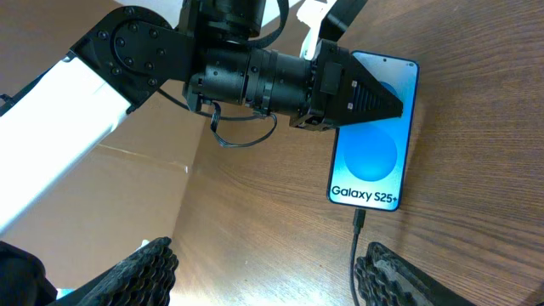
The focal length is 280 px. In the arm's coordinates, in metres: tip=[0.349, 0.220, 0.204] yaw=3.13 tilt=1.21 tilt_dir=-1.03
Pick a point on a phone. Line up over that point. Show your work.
Phone: pixel (371, 143)
Going straight down, the gripper lands at: (502, 280)
Offset right in the image ≈ -0.054 m
Offset up in the image ≈ 0.126 m
Image right, in the arm's axes = (cos(yaw), sin(yaw)) = (cos(3.13), sin(3.13)) = (-1.000, 0.012)
Image up, in the arm's axes = (-sin(yaw), cos(yaw)) = (-0.012, -1.000)
Move = offset right * image right + offset up * image up = -0.054 * (-1.000, 0.012) + 0.126 * (-0.012, -1.000) = (0.052, -0.127) m
Target = tip + move = (0.349, 0.220) + (0.052, -0.127) = (0.401, 0.093) m
Length of the move = sqrt(0.052^2 + (-0.127)^2) = 0.137 m
Lined up before moving (within 0.02 m)? 0.137 >= 0.02, so no
